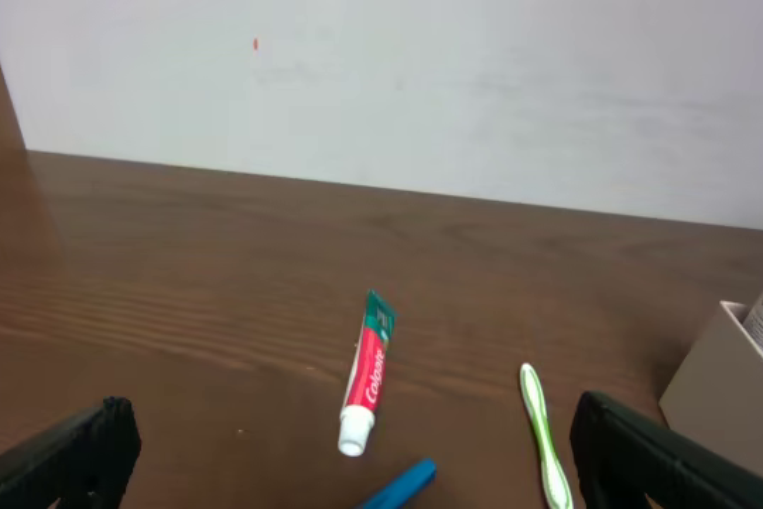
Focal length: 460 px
Measured sideways from the fingers, the position of the toothbrush at (x=530, y=400) is 12.7 centimeters to the right.
The forward distance from the fingertips along the tool axis to the toothpaste tube at (x=366, y=373) is 17.0 centimeters.
Ignoring sideways offset, the box at (x=728, y=396) is ahead of the fingertips along the approach axis by 12.1 centimeters.
